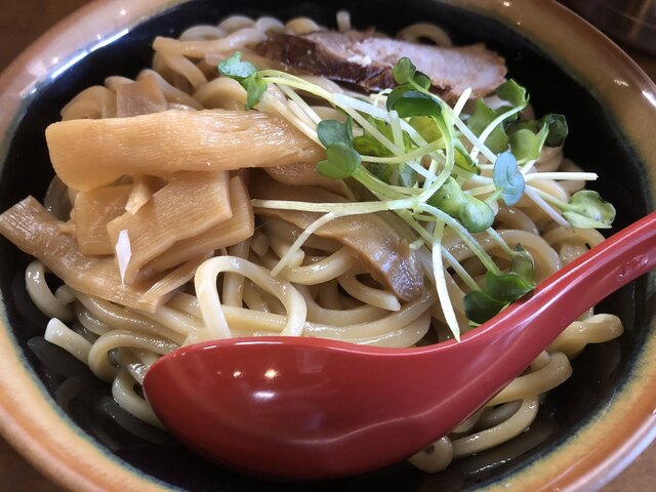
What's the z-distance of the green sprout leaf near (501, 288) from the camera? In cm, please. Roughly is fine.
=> 24 cm
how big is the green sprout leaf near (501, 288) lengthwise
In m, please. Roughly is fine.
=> 0.02 m
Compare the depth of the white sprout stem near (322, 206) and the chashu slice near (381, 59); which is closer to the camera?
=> the white sprout stem
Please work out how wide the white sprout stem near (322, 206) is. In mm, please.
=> 2 mm
